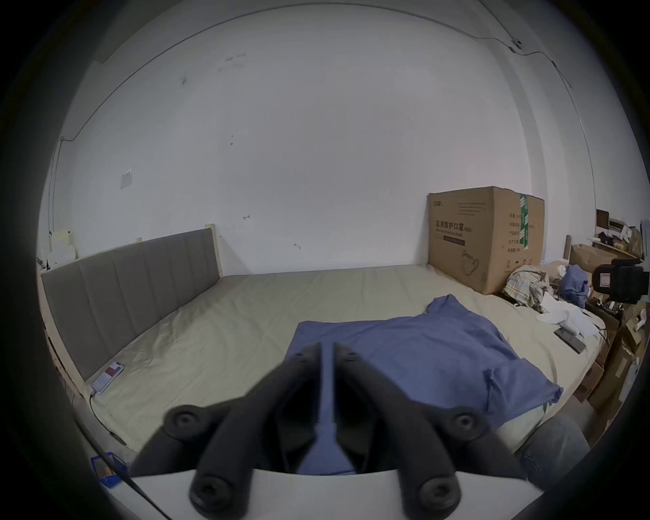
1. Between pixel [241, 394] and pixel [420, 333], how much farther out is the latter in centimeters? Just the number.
17.9
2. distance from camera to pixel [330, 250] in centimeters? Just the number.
125.7
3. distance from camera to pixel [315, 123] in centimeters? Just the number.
104.6
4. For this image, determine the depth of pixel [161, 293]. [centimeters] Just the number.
65.9
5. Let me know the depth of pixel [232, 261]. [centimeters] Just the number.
127.1
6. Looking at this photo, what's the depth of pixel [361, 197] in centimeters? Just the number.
117.3
